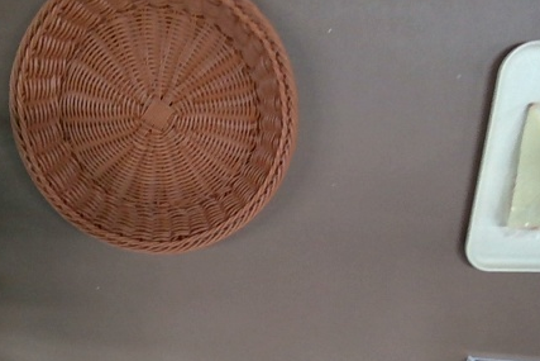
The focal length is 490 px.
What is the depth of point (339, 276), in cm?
61.5
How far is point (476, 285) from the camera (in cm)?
61.8
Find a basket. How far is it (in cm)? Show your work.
Position in the image: (154, 91)
Opposite edges: (10, 106), (296, 106)
Apparent span = 296 - 10 = 286 px
Actual span: about 29.1 cm
Depth = focal length * actual span / apparent span = 490 * 29.1 / 286 = 49.9 cm
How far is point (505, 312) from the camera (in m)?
0.630
